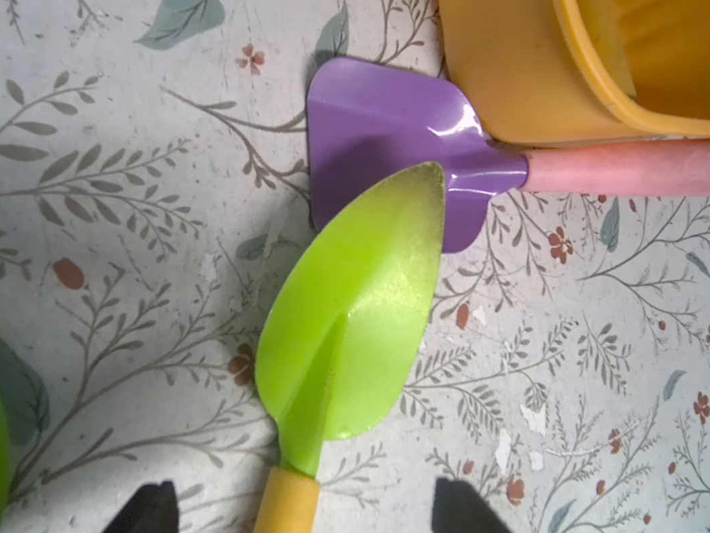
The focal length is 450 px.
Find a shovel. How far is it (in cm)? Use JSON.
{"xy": [350, 308], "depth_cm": 14.4}
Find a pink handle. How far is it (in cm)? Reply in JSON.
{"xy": [700, 168], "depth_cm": 19.6}
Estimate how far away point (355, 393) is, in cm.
14.9
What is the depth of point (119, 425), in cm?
13.3
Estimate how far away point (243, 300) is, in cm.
15.4
